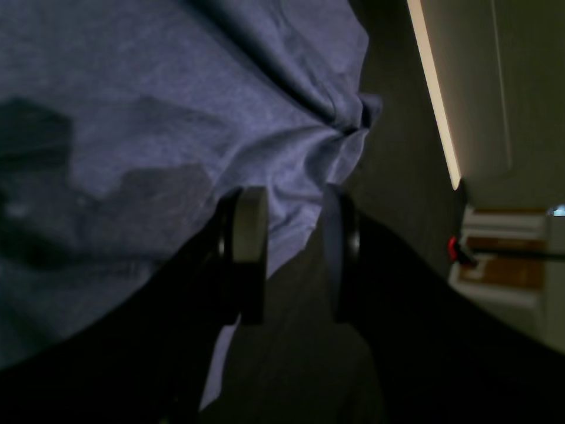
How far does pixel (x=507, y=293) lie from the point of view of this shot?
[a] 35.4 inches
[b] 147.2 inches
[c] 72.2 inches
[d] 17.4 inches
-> [c]
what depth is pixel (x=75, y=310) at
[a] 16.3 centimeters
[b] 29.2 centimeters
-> [a]
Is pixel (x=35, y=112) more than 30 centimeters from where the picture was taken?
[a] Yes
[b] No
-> [b]
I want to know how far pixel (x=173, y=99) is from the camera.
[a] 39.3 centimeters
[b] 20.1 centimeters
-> [b]
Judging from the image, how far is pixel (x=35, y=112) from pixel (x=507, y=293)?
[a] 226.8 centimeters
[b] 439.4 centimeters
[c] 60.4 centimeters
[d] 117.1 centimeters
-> [a]
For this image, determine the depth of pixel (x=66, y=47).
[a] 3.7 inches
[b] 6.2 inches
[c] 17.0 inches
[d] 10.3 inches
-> [b]
